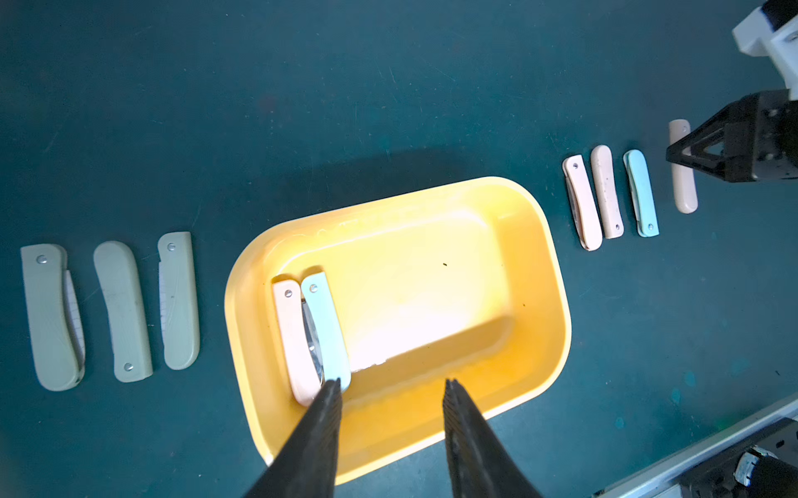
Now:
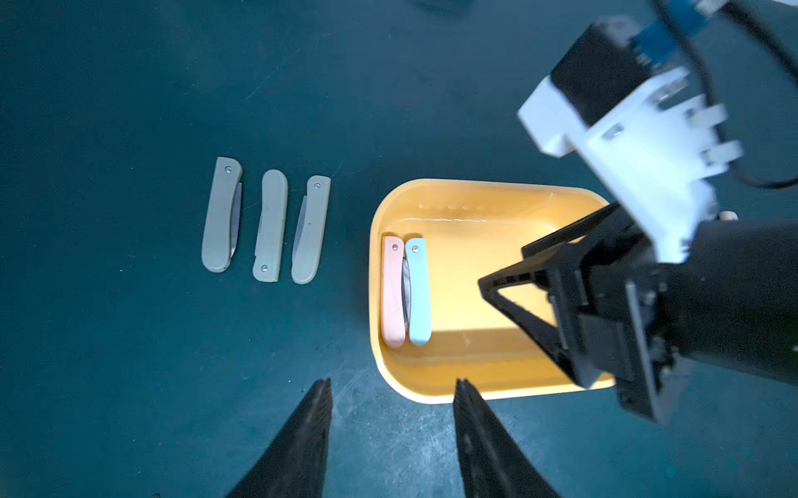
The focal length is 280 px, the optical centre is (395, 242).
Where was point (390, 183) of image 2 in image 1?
[265, 218]
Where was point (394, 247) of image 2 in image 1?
[287, 293]
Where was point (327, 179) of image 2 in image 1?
[183, 235]
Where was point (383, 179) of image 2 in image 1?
[259, 211]
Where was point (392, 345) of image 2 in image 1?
[306, 403]
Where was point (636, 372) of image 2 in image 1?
moved
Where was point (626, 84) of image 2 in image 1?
moved
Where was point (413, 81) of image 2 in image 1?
[271, 73]
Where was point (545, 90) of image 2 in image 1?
moved
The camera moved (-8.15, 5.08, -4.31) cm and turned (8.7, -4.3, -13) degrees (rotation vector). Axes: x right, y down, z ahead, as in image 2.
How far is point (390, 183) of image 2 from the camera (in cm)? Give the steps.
In image 1: (265, 218)
Lens distortion: small
With the camera's turn undone = (265, 218) rotated by (-8.7, 4.3, 13) degrees = (294, 235)
Parallax in x = 294 - 390 = -96 px
Pixels from centre = 294 - 395 = -101 px
Depth = (focal length * move right - pixels from centre * move ahead) / parallax = (280 * (-8.15) - (-101) * (-4.31)) / (-96) = (-2282 - 435.31) / (-96) = -2717.31 / (-96) = 28.3 cm
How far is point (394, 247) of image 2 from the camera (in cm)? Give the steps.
In image 1: (287, 293)
Lens distortion: small
With the camera's turn undone = (287, 293) rotated by (-8.7, 4.3, 13) degrees = (294, 312)
Parallax in x = 294 - 394 = -100 px
Pixels from centre = 294 - 395 = -101 px
Depth = (focal length * move right - pixels from centre * move ahead) / parallax = (280 * (-8.15) - (-101) * (-4.31)) / (-100) = (-2282 - 435.31) / (-100) = -2717.31 / (-100) = 27.2 cm
